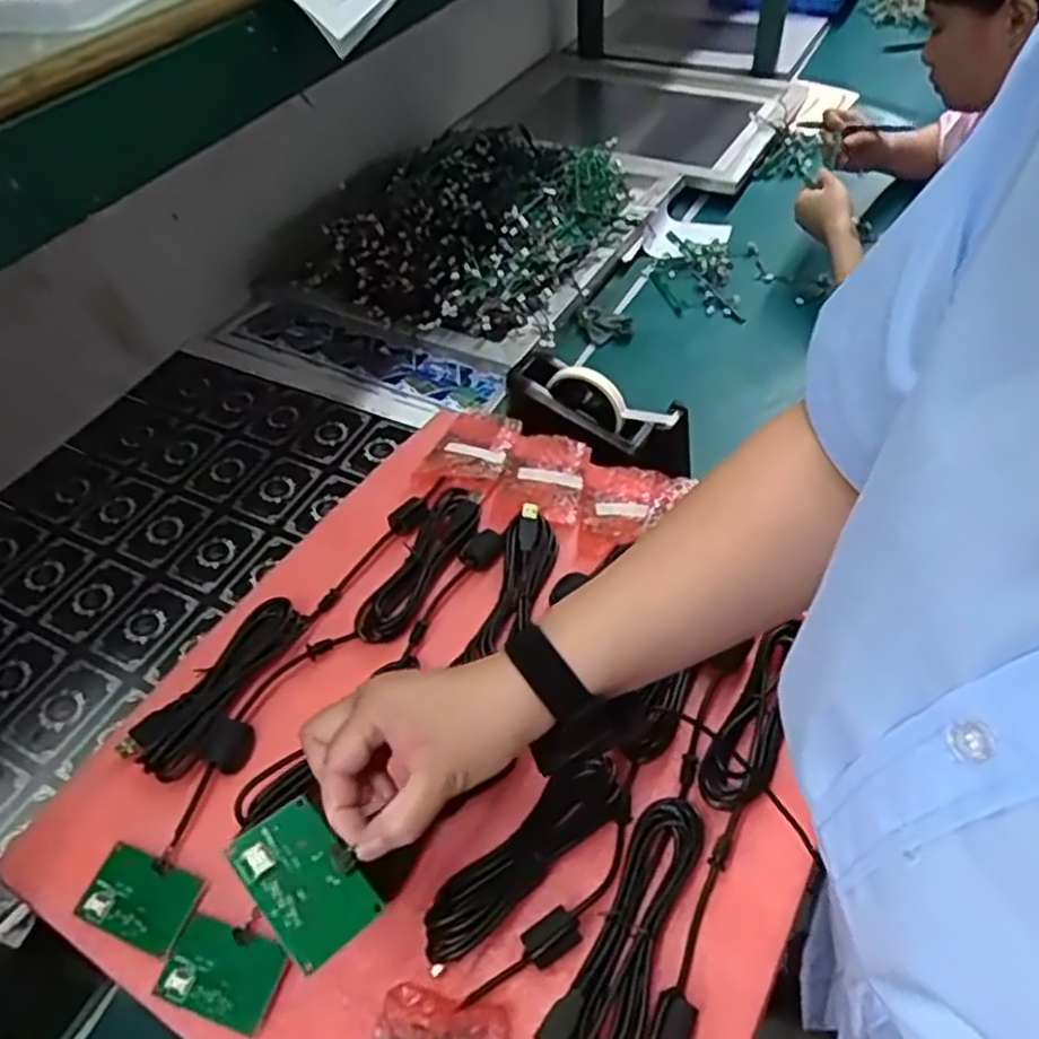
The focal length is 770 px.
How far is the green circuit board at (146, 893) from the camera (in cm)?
46.5
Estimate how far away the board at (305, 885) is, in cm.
36.4
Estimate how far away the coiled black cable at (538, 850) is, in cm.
46.2
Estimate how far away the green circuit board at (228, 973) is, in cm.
43.9
